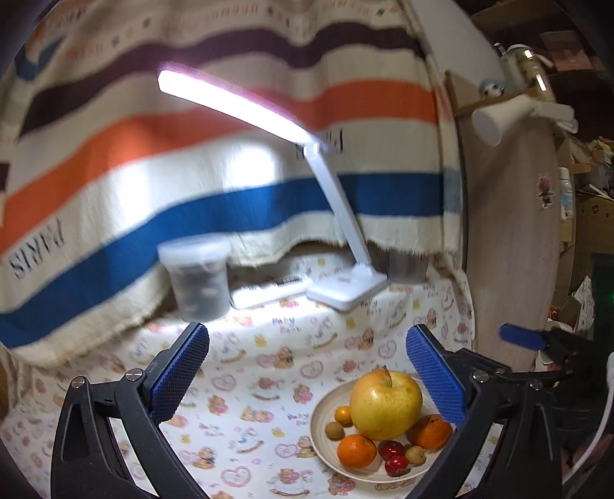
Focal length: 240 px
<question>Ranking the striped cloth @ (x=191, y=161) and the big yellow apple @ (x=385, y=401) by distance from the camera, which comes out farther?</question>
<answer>The striped cloth is further.</answer>
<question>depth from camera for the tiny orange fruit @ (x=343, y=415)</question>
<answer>It's about 25.7cm away.</answer>
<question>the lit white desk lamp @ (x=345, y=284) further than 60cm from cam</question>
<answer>no</answer>
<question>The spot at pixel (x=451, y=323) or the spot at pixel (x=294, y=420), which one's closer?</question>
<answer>I'd say the spot at pixel (x=294, y=420).</answer>
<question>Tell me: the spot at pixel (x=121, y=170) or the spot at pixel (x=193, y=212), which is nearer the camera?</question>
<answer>The spot at pixel (x=121, y=170), by the look of it.</answer>
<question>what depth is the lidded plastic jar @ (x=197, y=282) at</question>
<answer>It's 27.8cm away.</answer>
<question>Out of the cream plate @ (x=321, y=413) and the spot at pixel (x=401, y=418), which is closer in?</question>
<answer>The nearer one is the spot at pixel (x=401, y=418).</answer>
